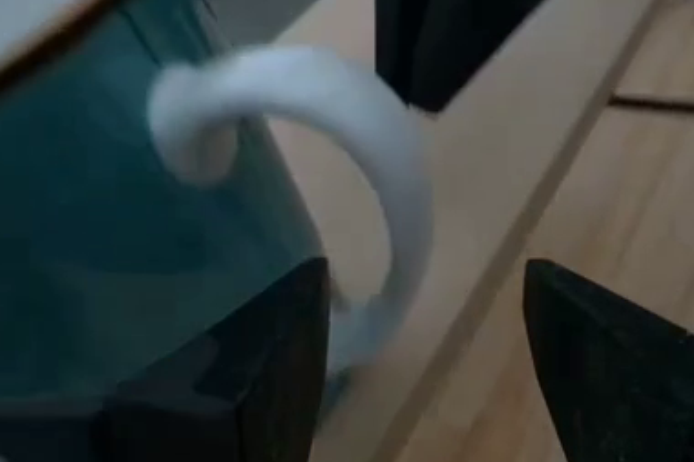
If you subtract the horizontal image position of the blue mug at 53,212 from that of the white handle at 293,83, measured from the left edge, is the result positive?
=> Yes.
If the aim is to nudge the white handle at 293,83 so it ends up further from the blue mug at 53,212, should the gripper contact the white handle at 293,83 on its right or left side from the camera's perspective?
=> Left.
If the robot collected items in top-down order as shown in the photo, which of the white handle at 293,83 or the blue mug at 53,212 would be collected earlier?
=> The white handle.
